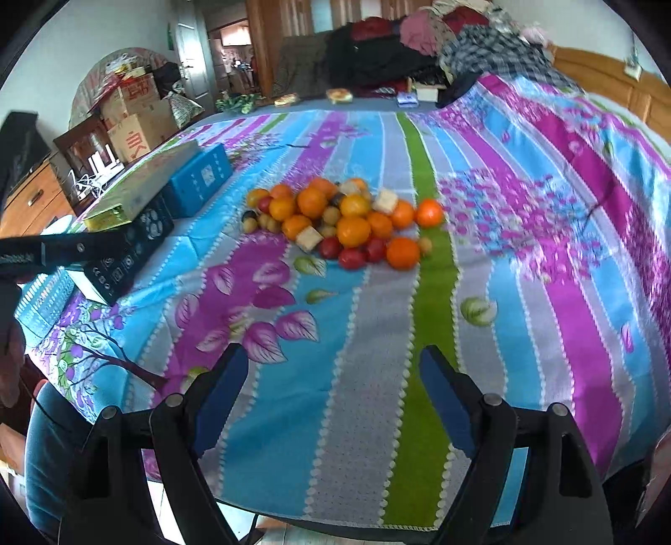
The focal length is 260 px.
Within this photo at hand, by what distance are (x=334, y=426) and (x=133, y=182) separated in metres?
0.438

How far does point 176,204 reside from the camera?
1.255ft

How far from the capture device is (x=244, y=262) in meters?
0.315

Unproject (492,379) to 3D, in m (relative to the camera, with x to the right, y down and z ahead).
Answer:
(0.138, 0.088, 0.183)

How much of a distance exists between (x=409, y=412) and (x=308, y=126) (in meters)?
0.803

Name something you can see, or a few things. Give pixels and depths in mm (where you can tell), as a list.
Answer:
- yellow-green flat box (143, 191): 283 mm
- blue box (201, 178): 414 mm
- wooden headboard (608, 84)
- black box (126, 256): 282 mm

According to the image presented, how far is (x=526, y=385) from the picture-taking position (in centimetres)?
17.2

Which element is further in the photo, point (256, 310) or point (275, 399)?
point (256, 310)

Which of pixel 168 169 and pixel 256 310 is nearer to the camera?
pixel 256 310

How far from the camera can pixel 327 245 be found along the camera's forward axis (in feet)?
1.013

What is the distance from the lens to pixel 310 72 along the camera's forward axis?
4.705 ft

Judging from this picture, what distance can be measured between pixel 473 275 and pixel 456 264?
0.109 ft

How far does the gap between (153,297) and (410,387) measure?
31.4cm

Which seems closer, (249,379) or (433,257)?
(249,379)

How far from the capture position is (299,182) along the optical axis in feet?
1.504

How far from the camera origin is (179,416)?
61 mm

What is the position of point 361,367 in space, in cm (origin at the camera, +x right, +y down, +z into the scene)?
(2.2, 7.4, 20.5)

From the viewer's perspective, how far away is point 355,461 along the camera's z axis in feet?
0.536
